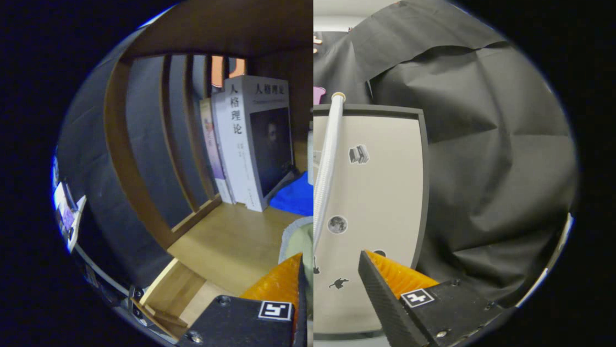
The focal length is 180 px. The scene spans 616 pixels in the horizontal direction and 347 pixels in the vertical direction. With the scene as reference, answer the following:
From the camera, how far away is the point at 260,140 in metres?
0.28

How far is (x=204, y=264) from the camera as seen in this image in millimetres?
188

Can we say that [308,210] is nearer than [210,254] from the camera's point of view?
No

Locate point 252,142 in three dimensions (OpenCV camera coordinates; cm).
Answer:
(-8.6, -5.5, 26.4)

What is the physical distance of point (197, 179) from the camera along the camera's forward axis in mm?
283

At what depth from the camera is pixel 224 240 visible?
9.42 inches

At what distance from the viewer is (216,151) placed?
0.28 meters

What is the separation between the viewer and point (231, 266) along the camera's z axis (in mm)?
192

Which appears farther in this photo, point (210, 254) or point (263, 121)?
point (263, 121)

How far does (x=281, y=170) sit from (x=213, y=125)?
17.7 centimetres

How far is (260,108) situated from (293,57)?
7.14 inches

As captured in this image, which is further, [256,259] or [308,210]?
[308,210]

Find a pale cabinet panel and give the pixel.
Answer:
[385, 192]

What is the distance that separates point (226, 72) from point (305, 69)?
16.8cm

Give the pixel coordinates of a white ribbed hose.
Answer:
(327, 164)

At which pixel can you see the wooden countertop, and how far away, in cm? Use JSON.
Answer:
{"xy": [225, 242], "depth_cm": 23.6}

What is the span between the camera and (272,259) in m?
0.21

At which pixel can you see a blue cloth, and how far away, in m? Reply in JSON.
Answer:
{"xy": [295, 195], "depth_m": 0.319}

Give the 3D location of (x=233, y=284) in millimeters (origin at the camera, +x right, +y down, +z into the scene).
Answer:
(-96, 155, 163)

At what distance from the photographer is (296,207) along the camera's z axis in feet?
0.99

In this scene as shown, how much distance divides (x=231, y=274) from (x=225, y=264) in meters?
0.02
